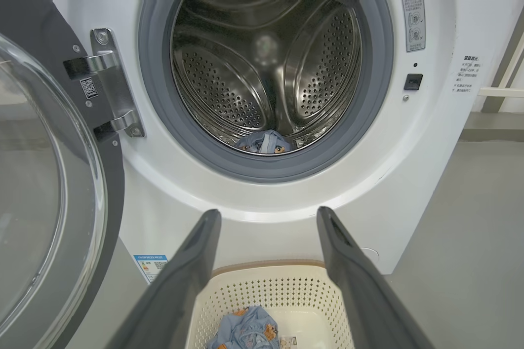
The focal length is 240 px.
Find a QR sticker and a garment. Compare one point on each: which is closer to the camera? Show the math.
QR sticker: at (91, 93), depth ≈ 25.1 cm
Garment: at (247, 337), depth ≈ 41.2 cm
Compare the depths: 25.1 < 41.2
Closer: QR sticker
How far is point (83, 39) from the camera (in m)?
0.261
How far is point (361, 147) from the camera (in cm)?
37.2
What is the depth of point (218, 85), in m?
0.636
